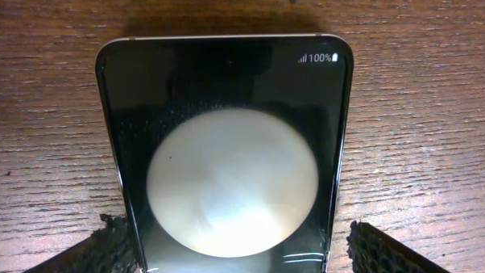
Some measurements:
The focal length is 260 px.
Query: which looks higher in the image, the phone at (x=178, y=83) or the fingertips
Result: The phone at (x=178, y=83) is higher in the image.
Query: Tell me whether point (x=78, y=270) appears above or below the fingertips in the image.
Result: In the image, point (x=78, y=270) is below the fingertips.
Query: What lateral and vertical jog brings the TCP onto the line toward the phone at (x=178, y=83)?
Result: 1.9 cm to the left and 5.5 cm up, then it's aligned.
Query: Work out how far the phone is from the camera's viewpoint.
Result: The camera is 7.3 cm from the phone.
